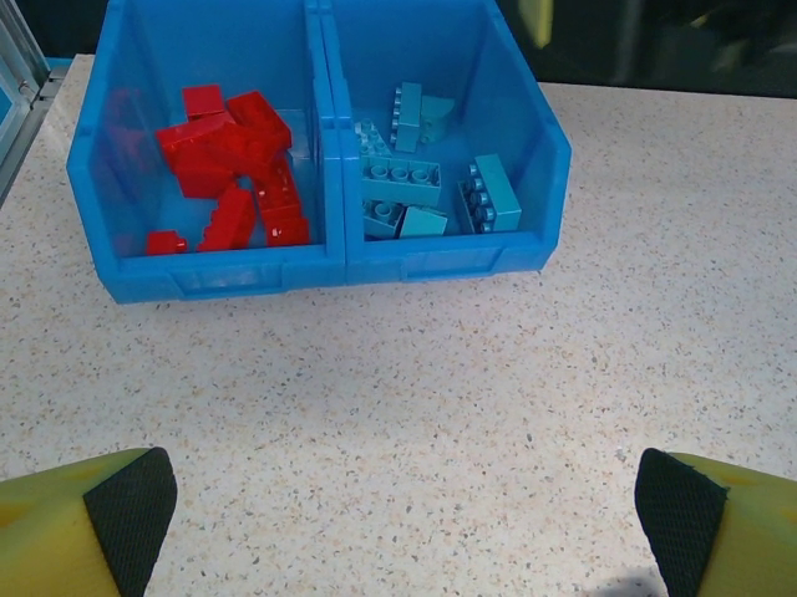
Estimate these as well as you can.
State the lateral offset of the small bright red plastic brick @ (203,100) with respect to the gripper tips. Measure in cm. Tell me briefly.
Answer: Maybe 17.8cm left.
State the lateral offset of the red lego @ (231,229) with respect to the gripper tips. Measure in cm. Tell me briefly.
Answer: Maybe 12.7cm left.
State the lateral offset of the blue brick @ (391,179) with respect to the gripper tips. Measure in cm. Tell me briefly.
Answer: Maybe 1.2cm left.
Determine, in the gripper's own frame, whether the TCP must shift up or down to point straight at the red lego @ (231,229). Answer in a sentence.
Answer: It's down.
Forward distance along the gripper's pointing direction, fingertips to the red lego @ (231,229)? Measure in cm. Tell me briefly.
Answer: 26.4cm more.
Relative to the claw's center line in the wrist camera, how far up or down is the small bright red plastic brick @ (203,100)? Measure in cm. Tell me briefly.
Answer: Should be 3.6cm up.
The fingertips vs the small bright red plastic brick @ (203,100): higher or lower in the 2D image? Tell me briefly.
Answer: The fingertips are lower in the 2D image.
